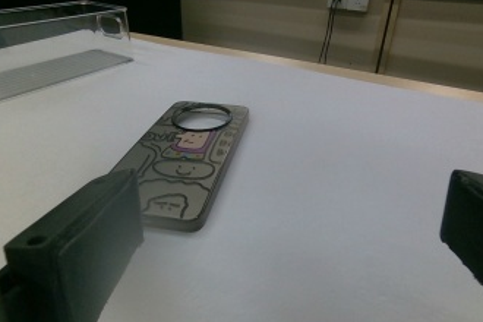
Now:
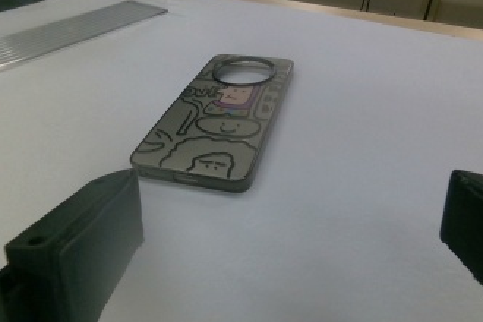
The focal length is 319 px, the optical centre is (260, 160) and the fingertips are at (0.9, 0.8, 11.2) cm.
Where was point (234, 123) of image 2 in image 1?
[189, 166]
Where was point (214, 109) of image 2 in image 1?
[171, 152]
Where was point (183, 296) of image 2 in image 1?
out of view
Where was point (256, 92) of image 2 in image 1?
[212, 137]
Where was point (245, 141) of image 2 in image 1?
[199, 182]
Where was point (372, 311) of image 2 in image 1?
out of view
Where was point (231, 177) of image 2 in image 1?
[184, 217]
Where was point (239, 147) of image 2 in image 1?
[193, 188]
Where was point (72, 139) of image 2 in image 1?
[27, 184]
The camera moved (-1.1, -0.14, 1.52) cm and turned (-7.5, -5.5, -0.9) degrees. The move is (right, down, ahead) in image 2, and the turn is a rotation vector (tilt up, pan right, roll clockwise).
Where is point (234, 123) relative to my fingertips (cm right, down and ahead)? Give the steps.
Same point in image 1: (189, 166)
Lens distortion: small
With the camera's turn undone = (189, 166) rotated by (7.5, 5.5, 0.9) degrees = (221, 123)
Parallax in x = 221 - 234 = -13 px
Pixels from centre = 221 - 260 = -39 px
Depth = (focal length · move right - pixels from centre · move ahead) / parallax = (319 · (-1.1) - (-39) · 1.52) / (-13) = (-350.9 - (-59.28)) / (-13) = -291.62 / (-13) = 22.4 cm
Right of the camera = (x - centre x) · depth / focal length = (234 - 260) · 22.4 / 319 = -1.8 cm
Down from the camera = (y - centre y) · depth / focal length = (123 - 160) · 22.4 / 319 = -2.6 cm
Offset = (right, down, depth) - fingertips = (-1.8, -2.6, 22.4) - (0.9, 0.8, 11.2) = (-2.7, -3.4, 11.2) cm
If I closed now, would that point be between the fingertips? no
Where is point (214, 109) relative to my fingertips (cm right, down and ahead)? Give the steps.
Same point in image 1: (171, 152)
Lens distortion: small
With the camera's turn undone = (171, 152) rotated by (7.5, 5.5, 0.9) degrees = (203, 109)
Parallax in x = 203 - 214 = -11 px
Pixels from centre = 203 - 260 = -57 px
Depth = (focal length · move right - pixels from centre · move ahead) / parallax = (319 · (-1.1) - (-57) · 1.52) / (-11) = (-350.9 - (-86.64)) / (-11) = -264.26 / (-11) = 24.0 cm
Right of the camera = (x - centre x) · depth / focal length = (214 - 260) · 24.0 / 319 = -3.5 cm
Down from the camera = (y - centre y) · depth / focal length = (109 - 160) · 24.0 / 319 = -3.8 cm
Offset = (right, down, depth) - fingertips = (-3.5, -3.8, 24.0) - (0.9, 0.8, 11.2) = (-4.4, -4.6, 12.8) cm
If I closed now, would that point be between the fingertips? no
